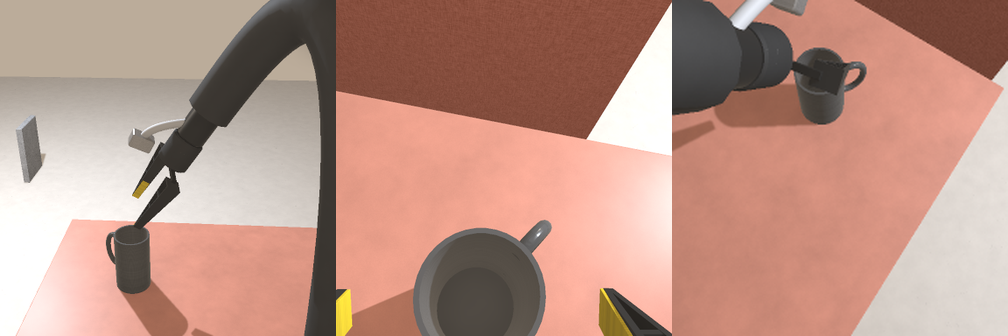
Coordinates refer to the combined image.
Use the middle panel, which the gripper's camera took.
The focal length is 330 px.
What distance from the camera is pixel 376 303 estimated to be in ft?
0.866

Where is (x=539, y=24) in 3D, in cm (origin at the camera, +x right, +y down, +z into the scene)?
(6.9, -27.8, 63.8)

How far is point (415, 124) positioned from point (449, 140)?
0.040 m

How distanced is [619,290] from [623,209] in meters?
0.077

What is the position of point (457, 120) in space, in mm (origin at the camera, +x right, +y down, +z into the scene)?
(-49, -51, 348)

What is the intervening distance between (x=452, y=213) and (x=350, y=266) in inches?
3.72

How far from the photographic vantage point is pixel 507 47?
2.303ft

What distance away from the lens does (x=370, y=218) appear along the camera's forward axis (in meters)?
0.293

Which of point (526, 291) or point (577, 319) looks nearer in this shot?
point (526, 291)

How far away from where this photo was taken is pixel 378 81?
873 mm

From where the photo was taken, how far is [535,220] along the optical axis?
12.13 inches

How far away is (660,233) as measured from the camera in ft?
1.032

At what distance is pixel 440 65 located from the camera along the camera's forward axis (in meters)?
0.782

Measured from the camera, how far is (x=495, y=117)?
934 mm

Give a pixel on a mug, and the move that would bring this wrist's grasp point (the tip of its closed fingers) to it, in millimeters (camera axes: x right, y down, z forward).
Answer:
(481,285), offset (-8, 48, 157)

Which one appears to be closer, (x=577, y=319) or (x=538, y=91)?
(x=577, y=319)

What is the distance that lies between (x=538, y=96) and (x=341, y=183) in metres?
0.601
